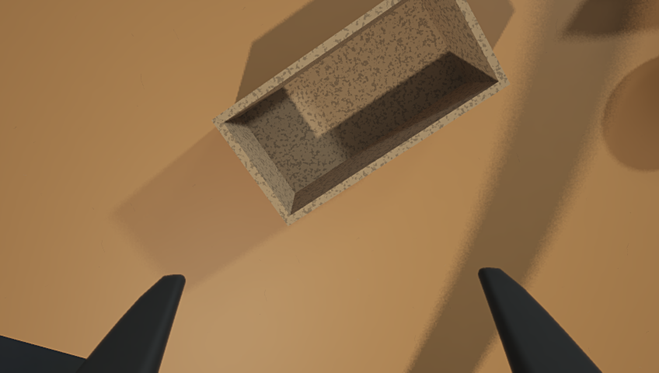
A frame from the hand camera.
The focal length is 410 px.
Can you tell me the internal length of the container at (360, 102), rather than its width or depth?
19 cm
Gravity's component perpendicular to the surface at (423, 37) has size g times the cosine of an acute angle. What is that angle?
0 deg
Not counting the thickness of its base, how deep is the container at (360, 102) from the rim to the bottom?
7 cm
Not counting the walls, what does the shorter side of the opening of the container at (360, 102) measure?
9 cm
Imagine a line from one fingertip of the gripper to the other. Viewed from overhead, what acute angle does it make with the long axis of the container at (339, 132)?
32 deg
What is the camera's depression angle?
76 deg
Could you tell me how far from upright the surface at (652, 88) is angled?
90 deg
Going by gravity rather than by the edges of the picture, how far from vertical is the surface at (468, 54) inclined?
0 deg
